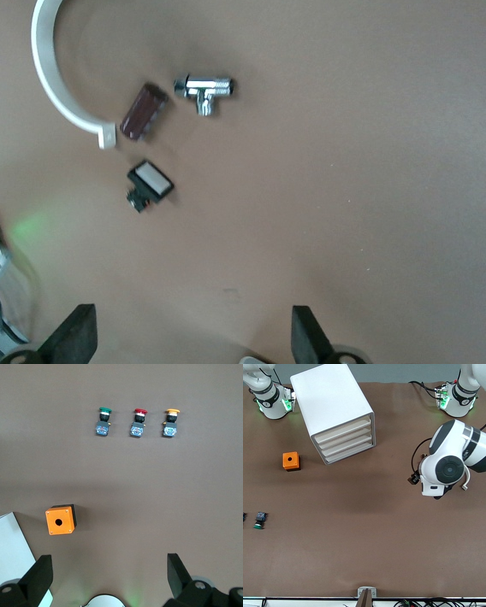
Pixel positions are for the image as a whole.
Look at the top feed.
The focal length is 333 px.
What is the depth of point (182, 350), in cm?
53.3
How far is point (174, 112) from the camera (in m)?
0.368
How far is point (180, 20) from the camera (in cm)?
32.6
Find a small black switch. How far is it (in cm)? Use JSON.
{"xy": [148, 184], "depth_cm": 38.6}
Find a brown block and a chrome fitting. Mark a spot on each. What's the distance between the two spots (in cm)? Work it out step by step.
Brown block: at (144, 112), depth: about 35.2 cm
Chrome fitting: at (203, 87), depth: about 32.4 cm
Gap across the image: about 6.6 cm
Depth gap = 35.2 - 32.4 = 2.8 cm
Total distance = sqrt(gap across the image^2 + depth gap^2) = sqrt(6.6^2 + 2.8^2) = 7.2 cm
